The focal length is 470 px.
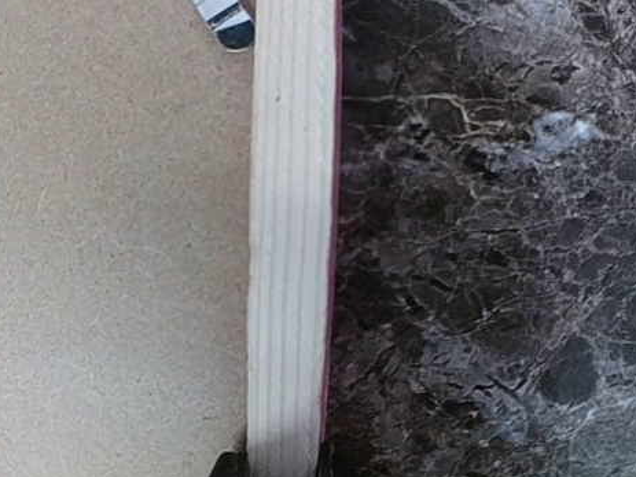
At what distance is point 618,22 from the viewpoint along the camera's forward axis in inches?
3.46

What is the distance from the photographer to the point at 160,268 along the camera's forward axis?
0.096 metres

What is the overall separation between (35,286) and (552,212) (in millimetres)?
121

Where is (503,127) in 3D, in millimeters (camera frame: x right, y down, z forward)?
(40, -24, 94)

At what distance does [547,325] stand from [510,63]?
5.8 centimetres

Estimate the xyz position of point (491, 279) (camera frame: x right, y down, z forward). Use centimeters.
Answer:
(3.8, 0.9, 9.7)

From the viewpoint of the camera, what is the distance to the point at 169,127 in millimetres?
93

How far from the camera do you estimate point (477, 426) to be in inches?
3.98

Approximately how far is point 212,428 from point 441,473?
0.185ft

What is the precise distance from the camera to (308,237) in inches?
3.14

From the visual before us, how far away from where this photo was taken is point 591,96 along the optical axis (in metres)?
0.091

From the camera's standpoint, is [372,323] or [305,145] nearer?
[305,145]

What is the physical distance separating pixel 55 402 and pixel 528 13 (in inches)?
5.79

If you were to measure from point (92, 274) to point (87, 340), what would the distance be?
0.016m

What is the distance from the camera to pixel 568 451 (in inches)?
3.91

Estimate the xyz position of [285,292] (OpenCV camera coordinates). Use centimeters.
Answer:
(-0.6, 0.9, 8.1)

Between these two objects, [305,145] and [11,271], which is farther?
[11,271]

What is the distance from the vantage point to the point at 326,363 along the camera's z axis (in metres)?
0.088

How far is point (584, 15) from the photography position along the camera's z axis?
3.50 inches

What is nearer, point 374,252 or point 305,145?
point 305,145

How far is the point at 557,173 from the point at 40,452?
5.81 inches
